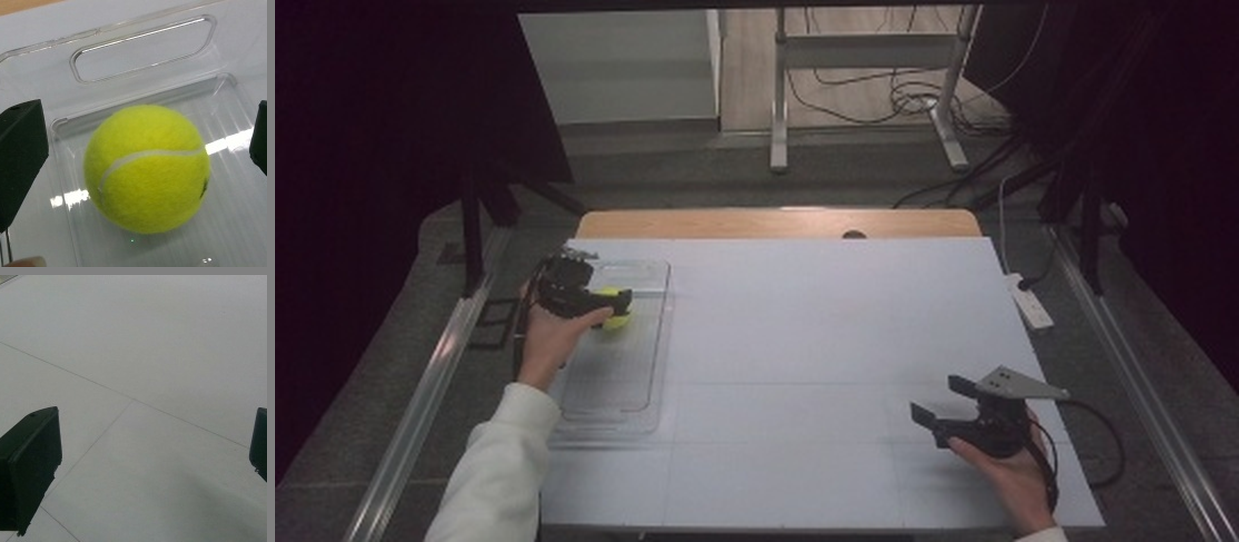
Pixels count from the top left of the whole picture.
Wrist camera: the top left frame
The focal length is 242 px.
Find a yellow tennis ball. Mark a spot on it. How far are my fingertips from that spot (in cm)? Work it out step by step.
Where the fingertips would meet: pixel (144, 123), depth ≈ 10.8 cm
Yellow tennis ball: pixel (146, 167), depth ≈ 10.2 cm
Ahead = object depth - fingertip depth = 10.2 - 10.8 = -0.6 cm
Right of the fingertips ≈ 0.1 cm
Down from the fingertips ≈ 1.9 cm
Total distance = √(ahead² + right² + down²) = √((-0.6)² + 0.1² + 1.9²) = 2.0 cm
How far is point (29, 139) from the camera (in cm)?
8.4
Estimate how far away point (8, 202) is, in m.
0.072
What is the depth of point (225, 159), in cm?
16.6
